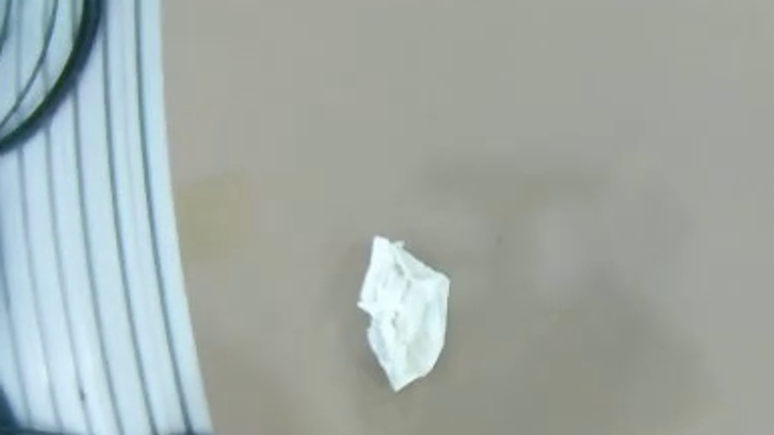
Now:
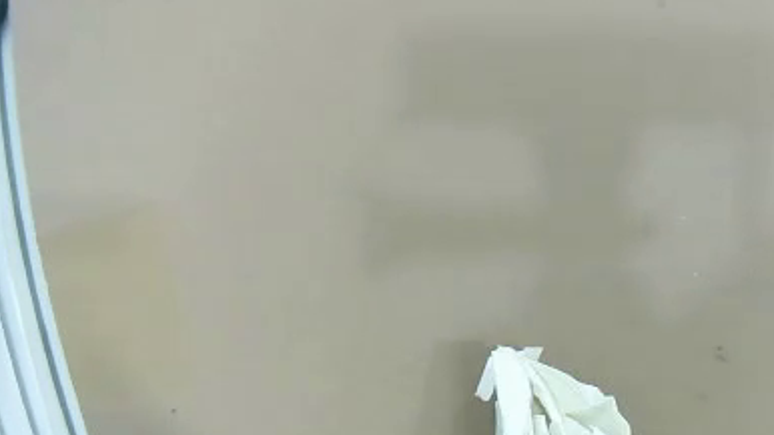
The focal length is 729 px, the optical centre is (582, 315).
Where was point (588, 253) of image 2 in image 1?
[441, 195]
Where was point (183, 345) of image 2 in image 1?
[251, 237]
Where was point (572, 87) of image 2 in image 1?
[437, 125]
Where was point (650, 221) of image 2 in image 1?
[467, 182]
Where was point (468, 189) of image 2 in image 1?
[391, 167]
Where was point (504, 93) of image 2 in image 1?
[408, 127]
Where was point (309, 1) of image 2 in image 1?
[326, 83]
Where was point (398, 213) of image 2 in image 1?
[360, 177]
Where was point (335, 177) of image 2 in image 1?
[334, 161]
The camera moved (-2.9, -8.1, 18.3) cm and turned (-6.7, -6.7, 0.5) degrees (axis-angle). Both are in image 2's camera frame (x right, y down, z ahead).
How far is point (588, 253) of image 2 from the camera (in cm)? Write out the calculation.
Same point in image 1: (441, 195)
Lens distortion: small
Without the rotation = (441, 195) rotated by (6.7, 6.7, -0.5) degrees = (524, 109)
Parallax in y = 109 - 253 = -144 px
Pixels from centre = 109 - 315 = -206 px
Depth = (focal length × move down - pixels from centre × move ahead) / parallax = (729 × (-8.1) - (-206) × 18.3) / (-144) = (-5904.9 - (-3769.8)) / (-144) = -2135.1 / (-144) = 14.8 cm
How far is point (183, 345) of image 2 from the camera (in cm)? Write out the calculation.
Same point in image 1: (251, 237)
Lens distortion: too large to triangulate
Depth by eye ≈ 14.9 cm
